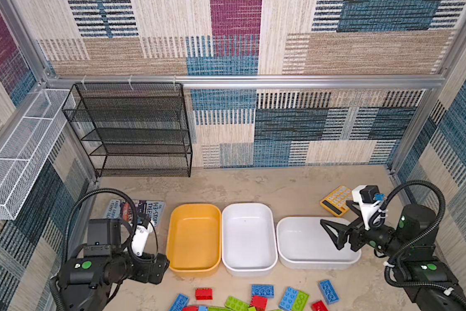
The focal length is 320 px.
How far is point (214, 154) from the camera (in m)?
1.22
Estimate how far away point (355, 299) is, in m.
0.90
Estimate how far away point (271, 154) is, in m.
1.24
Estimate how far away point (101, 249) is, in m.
0.58
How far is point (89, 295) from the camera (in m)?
0.49
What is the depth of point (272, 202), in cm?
112.2
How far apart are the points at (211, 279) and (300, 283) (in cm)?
26.8
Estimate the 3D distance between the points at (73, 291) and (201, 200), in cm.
67.7
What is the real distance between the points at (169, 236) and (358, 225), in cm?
54.6
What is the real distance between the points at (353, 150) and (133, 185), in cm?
86.2
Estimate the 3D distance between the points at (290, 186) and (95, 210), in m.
0.71
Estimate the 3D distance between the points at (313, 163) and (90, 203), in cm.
87.9
